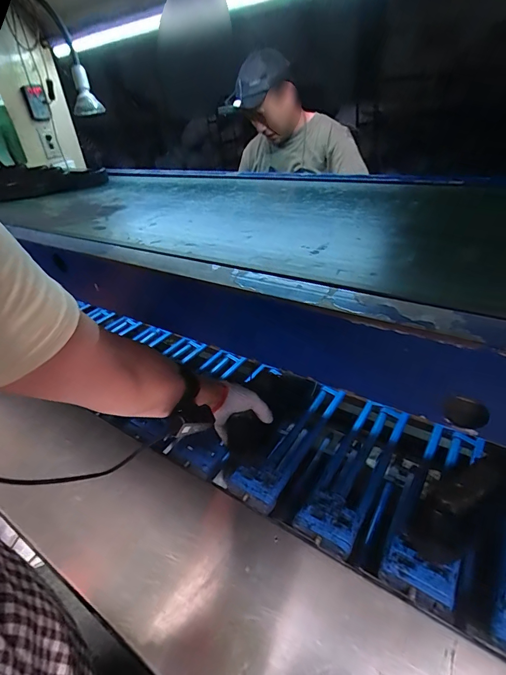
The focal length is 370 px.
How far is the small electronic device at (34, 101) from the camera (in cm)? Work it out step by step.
Opposite edges: (29, 84), (43, 122)
True span ≈ 13.5 cm
Span in pixels = √((43 − 29)² + (122 − 84)²) = 40 px
Depth = focal length × true span ÷ span in pixels = 370 × 13.5 ÷ 40 = 124.9 cm
